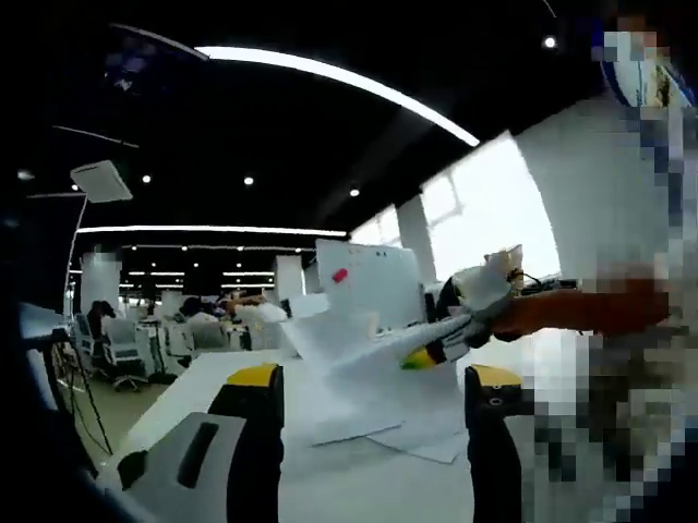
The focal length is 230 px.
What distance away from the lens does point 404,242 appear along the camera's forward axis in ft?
12.685

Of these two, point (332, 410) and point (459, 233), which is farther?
point (459, 233)

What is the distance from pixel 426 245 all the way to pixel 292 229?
8.273 ft

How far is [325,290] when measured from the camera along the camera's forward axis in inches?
51.81

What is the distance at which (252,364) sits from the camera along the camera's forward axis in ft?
2.227

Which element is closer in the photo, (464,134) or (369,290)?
(369,290)

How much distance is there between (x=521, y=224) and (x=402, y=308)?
1821 millimetres

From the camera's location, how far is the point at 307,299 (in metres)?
1.210

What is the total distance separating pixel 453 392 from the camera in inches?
13.14

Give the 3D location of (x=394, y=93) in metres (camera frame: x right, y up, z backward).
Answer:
(0.220, 1.479, -1.591)

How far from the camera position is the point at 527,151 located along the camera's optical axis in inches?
81.75

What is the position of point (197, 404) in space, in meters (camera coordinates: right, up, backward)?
(-0.324, -0.269, -0.279)

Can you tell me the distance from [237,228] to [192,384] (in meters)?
4.010

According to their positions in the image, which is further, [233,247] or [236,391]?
[233,247]

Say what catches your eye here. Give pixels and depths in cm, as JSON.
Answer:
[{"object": "whiteboard", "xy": [371, 278], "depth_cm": 155.5}, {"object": "white table", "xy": [218, 376], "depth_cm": 49.4}]

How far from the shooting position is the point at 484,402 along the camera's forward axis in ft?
0.208

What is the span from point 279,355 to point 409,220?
129.45 inches

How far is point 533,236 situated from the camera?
6.932ft
